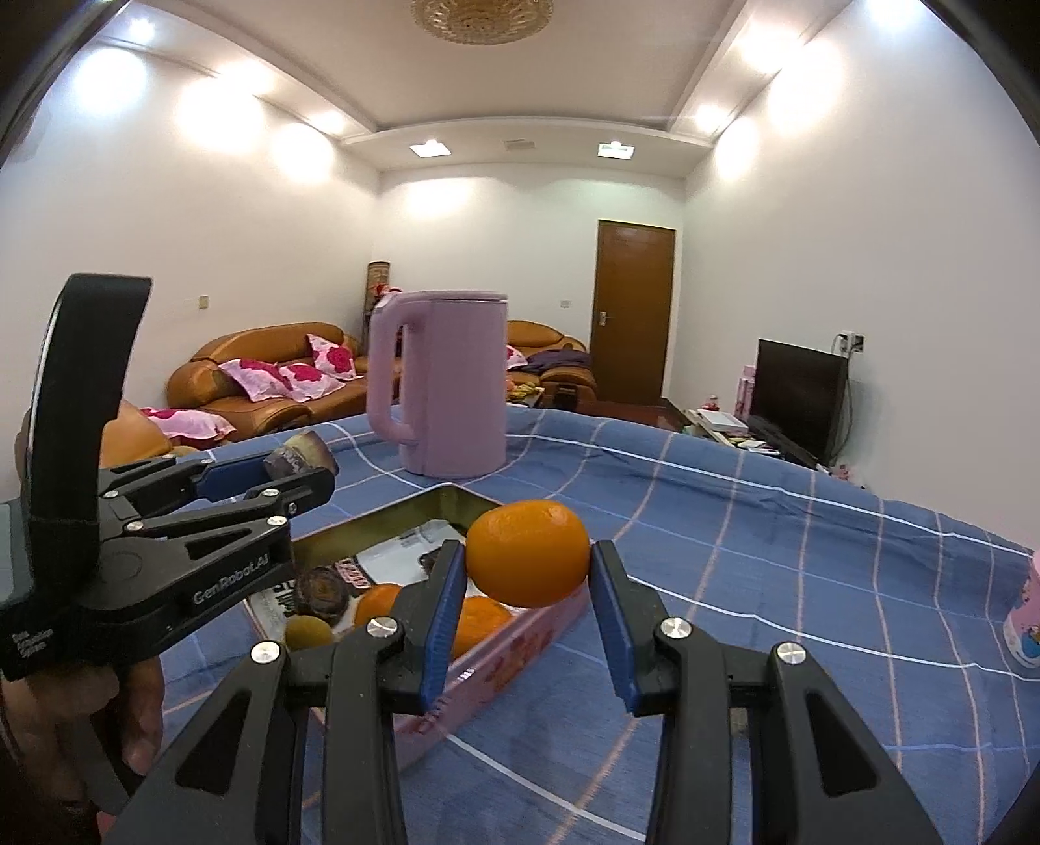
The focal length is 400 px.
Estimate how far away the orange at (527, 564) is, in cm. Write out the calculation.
Actual size: about 3.2 cm
Edges: (523, 501), (531, 607)
Apparent size = sqrt((531 - 523)^2 + (607 - 501)^2) = 106 px
Distance from the camera = focal length * actual size / apparent size = 400 * 3.2 / 106 = 12.1 cm
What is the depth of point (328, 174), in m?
2.945
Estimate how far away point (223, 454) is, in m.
0.386
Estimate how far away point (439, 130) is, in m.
2.932
